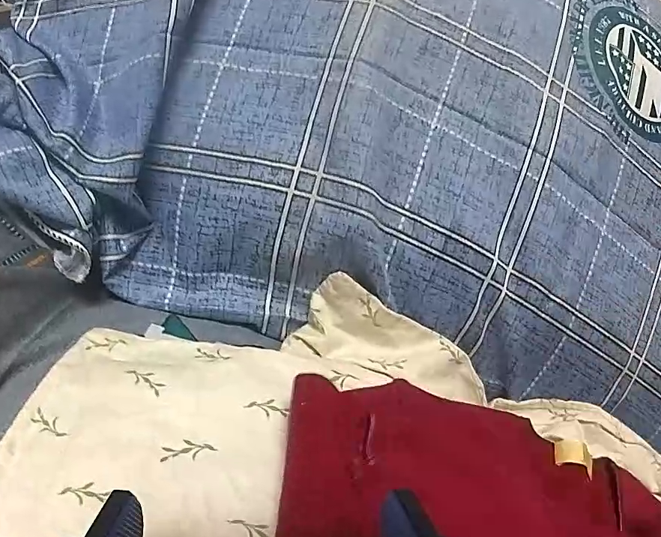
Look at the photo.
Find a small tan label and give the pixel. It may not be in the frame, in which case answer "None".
column 572, row 452
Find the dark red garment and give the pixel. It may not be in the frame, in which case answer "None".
column 517, row 502
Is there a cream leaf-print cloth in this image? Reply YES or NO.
YES
